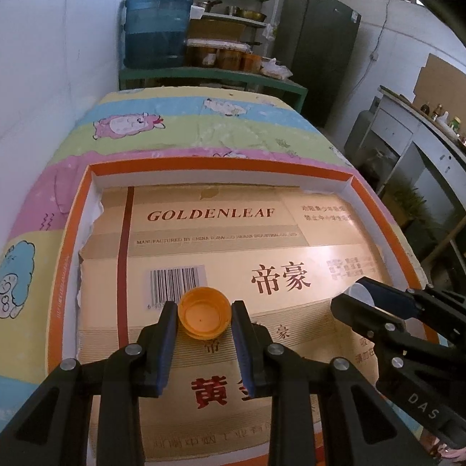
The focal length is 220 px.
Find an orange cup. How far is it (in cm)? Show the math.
Pixel: (204, 311)
Endpoints: (204, 286), (204, 340)
Apparent size = 340 − 286 = 54 px
Real size ≈ 3.1 cm
Depth = focal length × real size ÷ apparent size = 220 × 3.1 ÷ 54 = 12.6 cm
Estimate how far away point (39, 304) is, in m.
0.125
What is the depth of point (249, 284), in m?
0.149
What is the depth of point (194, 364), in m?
0.119
